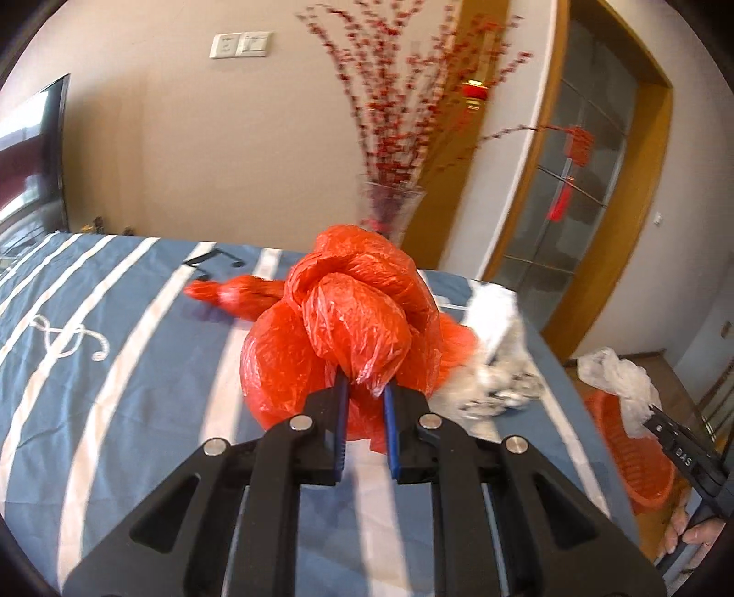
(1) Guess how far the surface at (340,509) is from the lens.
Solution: 0.176 metres.
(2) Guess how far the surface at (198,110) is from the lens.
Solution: 0.585 metres.
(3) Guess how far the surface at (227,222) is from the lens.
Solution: 0.816 metres.
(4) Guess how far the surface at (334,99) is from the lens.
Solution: 0.639 metres.
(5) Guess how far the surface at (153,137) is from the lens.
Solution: 0.593 metres.
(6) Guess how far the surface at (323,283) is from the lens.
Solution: 0.120 metres.
